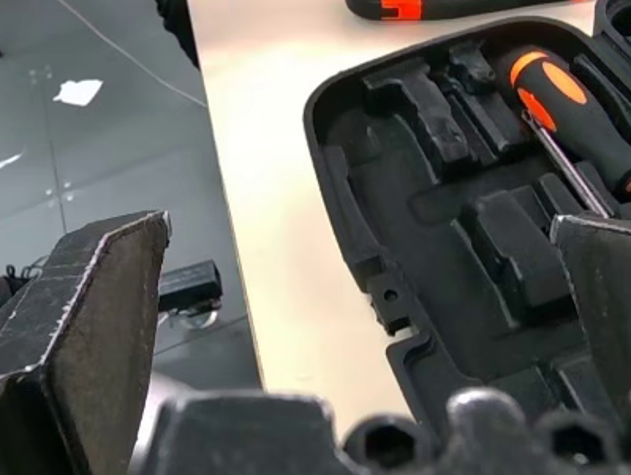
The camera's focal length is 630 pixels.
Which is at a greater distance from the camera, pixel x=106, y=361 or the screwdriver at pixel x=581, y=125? screwdriver at pixel x=581, y=125
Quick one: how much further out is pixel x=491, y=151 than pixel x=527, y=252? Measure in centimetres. 4.6
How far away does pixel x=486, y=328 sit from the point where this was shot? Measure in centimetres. 22.7
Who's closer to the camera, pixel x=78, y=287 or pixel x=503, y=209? pixel x=78, y=287
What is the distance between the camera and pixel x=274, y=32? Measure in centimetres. 36.1
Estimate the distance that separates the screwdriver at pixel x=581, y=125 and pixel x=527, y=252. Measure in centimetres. 6.7
